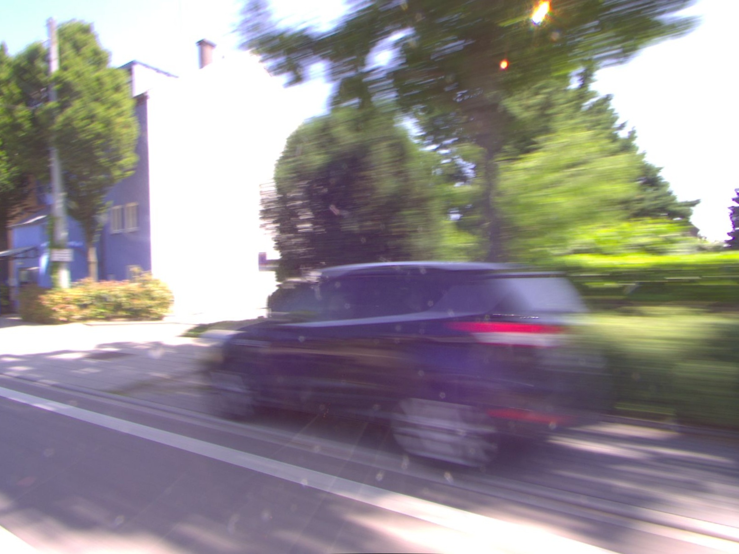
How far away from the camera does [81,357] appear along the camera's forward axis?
988 cm

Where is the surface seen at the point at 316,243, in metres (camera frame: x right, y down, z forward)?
(-1.41, -0.86, 12.23)

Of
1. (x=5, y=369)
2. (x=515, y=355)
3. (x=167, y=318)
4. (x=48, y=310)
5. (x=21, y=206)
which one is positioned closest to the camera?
(x=515, y=355)

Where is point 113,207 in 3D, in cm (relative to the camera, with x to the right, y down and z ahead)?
(-1214, -319, 2200)

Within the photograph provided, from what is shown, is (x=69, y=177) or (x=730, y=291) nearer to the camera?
(x=730, y=291)

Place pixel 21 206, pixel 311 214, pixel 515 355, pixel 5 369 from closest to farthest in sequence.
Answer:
pixel 515 355 → pixel 5 369 → pixel 311 214 → pixel 21 206

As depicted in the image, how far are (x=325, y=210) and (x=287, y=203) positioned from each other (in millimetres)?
1012

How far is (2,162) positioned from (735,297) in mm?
28493

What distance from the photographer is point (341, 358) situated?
4.24 meters

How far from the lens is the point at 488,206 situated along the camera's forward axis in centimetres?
673

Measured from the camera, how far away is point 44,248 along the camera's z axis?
66.9 feet

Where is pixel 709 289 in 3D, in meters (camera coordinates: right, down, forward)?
(6.13, 0.22, 7.98)

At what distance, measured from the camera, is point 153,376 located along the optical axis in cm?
776

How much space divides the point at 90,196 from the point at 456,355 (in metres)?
18.5

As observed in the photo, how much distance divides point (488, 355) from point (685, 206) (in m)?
41.8

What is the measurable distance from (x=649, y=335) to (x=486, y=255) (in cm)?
238

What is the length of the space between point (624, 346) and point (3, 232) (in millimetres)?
30106

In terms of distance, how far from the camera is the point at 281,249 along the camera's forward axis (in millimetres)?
12965

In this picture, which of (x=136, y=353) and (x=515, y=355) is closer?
(x=515, y=355)

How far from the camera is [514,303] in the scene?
3.53m

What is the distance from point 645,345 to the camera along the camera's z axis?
540 cm

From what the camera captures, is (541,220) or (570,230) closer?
(570,230)

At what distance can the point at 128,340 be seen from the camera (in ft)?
39.9
